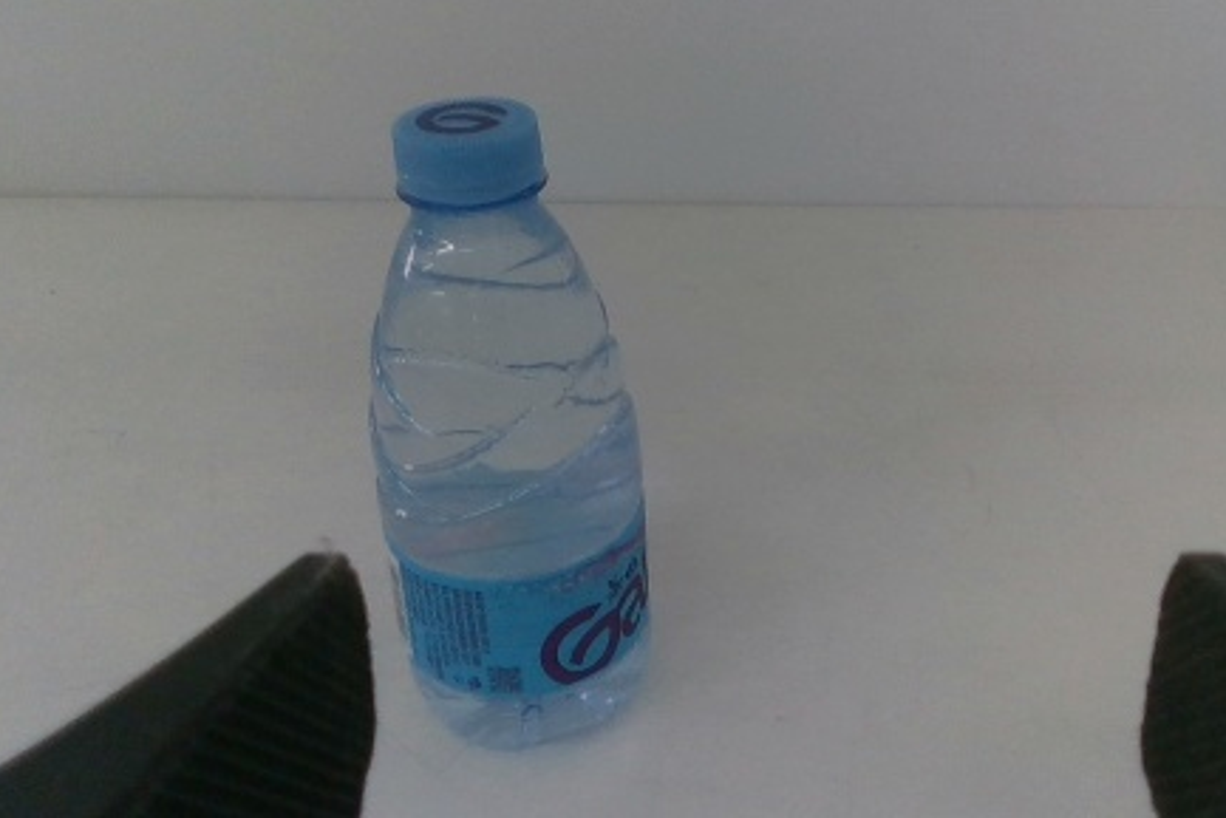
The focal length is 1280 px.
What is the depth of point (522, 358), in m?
0.282
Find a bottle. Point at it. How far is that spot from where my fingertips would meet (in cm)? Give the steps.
Where the fingertips would meet: pixel (754, 660), depth ≈ 11.9 cm
Bottle: pixel (502, 403), depth ≈ 28.3 cm
Forward = object depth - fingertip depth = 28.3 - 11.9 = 16.4 cm
Right of the fingertips ≈ -4.6 cm
Down from the fingertips ≈ -1.2 cm
Distance = √(forward² + right² + down²) = √(16.4² + (-4.6)² + (-1.2)²) = 17.1 cm
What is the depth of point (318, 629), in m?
0.105
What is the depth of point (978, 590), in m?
0.386
